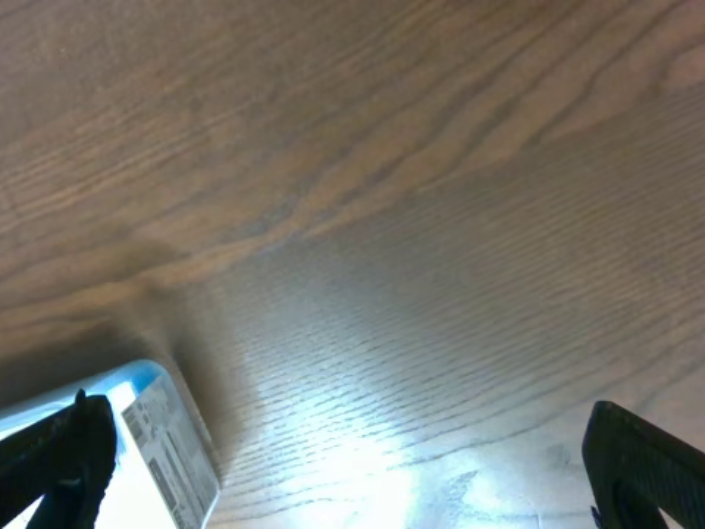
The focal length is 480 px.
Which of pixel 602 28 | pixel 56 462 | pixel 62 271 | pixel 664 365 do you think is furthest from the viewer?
pixel 62 271

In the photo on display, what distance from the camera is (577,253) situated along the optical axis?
0.929 feet

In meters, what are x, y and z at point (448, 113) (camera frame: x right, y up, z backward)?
(0.056, 0.087, -0.276)

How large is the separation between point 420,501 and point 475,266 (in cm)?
16.3

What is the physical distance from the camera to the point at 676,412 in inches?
11.56

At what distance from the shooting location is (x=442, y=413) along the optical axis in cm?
30.7

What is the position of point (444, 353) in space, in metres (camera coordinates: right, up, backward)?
(0.058, -0.056, -0.300)

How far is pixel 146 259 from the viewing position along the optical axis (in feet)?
1.007

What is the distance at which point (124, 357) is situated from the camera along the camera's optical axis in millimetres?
320

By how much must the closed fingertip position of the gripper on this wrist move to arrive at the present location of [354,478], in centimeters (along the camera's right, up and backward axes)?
(0.3, -10.9, -22.5)

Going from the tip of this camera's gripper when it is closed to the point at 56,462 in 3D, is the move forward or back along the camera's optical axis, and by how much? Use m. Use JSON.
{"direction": "back", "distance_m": 0.017}

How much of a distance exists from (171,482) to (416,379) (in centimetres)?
15.5

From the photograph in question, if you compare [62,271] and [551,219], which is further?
[62,271]

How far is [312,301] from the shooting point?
30.2cm

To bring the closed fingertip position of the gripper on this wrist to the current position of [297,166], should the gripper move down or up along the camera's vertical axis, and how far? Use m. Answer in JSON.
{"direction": "up", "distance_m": 0.094}

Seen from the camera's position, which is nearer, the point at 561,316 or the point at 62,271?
the point at 561,316

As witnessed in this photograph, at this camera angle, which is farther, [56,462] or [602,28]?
[602,28]

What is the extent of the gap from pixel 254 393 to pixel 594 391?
216 millimetres

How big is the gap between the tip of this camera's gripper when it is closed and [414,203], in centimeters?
20.8

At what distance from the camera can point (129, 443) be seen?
9.52 inches

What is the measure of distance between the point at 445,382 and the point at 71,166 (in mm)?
276

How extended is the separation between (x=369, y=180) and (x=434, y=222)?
0.153ft

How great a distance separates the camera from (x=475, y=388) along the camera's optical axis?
0.303 m

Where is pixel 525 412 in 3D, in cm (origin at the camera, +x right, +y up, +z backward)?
(10.9, -9.4, -30.2)

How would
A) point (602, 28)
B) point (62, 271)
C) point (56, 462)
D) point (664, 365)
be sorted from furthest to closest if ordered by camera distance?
point (62, 271), point (664, 365), point (602, 28), point (56, 462)

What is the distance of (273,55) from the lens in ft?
0.915
